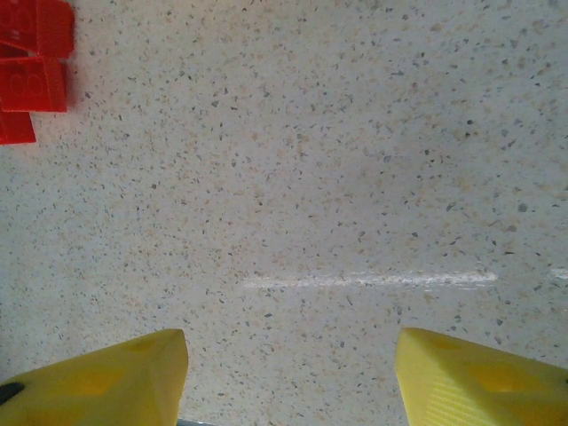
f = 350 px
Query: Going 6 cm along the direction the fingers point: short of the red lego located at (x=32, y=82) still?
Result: yep
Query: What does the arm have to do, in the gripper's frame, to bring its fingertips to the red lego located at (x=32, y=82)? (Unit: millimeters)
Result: left 157, up 53, forward 156
